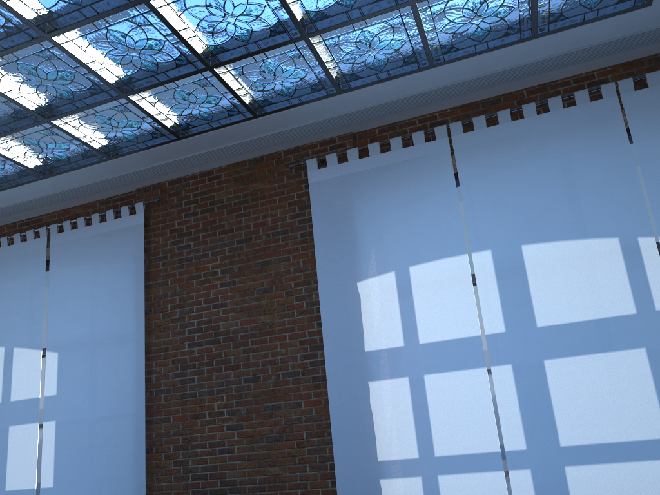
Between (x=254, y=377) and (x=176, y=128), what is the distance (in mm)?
2312

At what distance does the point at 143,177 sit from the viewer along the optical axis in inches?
229

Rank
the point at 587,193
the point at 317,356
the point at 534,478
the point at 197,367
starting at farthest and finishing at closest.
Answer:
the point at 197,367
the point at 317,356
the point at 587,193
the point at 534,478

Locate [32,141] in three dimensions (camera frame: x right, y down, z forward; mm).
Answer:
(-2614, -1132, 5018)

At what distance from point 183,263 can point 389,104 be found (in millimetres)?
2505

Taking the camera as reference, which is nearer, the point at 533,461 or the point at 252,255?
the point at 533,461

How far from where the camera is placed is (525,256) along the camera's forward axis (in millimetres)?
4485

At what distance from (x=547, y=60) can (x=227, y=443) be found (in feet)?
13.7

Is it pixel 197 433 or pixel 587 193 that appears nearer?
pixel 587 193

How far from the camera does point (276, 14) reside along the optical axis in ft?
12.5

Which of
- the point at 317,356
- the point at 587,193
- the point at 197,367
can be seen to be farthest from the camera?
the point at 197,367

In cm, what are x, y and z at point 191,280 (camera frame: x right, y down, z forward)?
(-136, 10, 558)

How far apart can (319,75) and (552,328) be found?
8.68 ft

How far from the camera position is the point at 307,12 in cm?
381

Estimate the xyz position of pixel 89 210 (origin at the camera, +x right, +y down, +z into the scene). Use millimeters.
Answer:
(-2644, -658, 6274)

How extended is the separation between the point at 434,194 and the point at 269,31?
188 centimetres

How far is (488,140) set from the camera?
4.81 metres

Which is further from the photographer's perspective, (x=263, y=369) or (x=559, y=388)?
(x=263, y=369)

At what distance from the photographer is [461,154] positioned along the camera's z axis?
4859mm

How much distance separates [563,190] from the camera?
450 centimetres

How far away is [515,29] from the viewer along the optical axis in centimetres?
417

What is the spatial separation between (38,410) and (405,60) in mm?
4839

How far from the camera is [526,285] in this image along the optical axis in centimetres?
444
